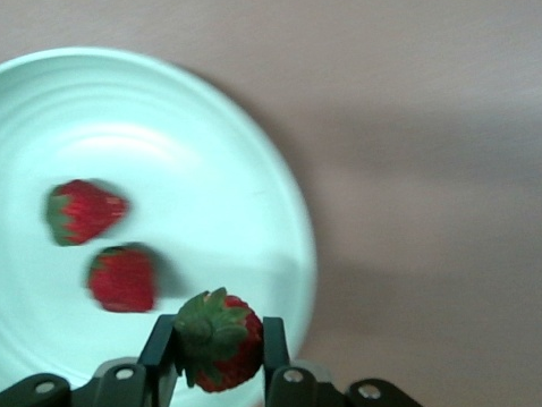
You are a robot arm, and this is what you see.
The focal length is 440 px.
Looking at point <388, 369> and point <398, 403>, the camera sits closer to point <398, 403>.
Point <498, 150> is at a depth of 20.8 cm.
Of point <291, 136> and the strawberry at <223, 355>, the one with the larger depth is point <291, 136>.
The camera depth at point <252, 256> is 21.6 cm.
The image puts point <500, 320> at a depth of 22.8 cm.
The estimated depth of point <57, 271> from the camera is 22.7 cm.
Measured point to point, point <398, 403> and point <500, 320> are 14.7 cm apart.
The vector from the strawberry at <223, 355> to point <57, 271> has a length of 13.4 cm.
